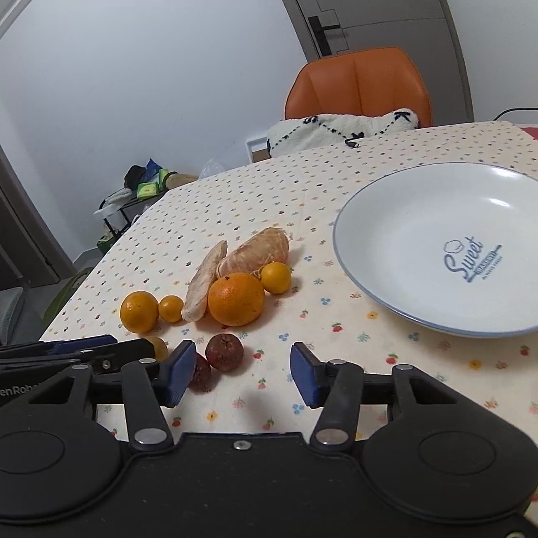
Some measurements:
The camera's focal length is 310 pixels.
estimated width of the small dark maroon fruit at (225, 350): 2.5 cm
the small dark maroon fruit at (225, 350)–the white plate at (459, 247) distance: 19.1 cm
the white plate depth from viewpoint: 19.5 cm
